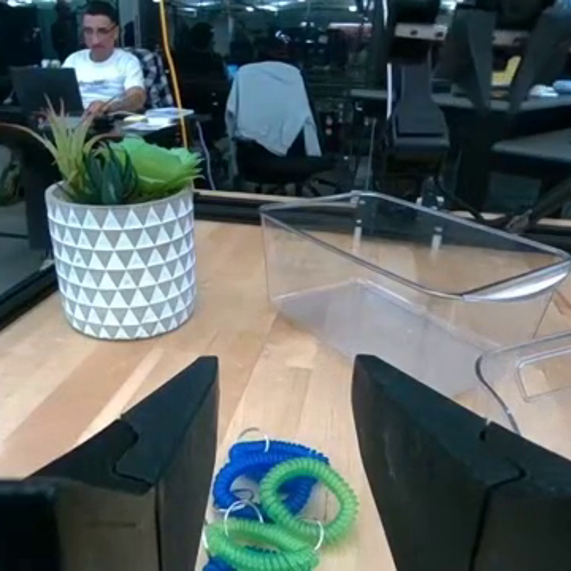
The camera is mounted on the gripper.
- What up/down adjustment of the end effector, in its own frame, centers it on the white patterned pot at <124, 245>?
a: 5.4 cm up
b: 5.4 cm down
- b
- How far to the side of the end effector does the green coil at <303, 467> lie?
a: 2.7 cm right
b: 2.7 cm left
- a
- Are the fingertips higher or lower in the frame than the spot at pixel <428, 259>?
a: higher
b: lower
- b
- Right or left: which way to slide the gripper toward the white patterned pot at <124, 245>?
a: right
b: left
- b
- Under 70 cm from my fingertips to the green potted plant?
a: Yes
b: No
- a
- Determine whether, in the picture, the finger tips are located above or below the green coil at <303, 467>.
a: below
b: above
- b
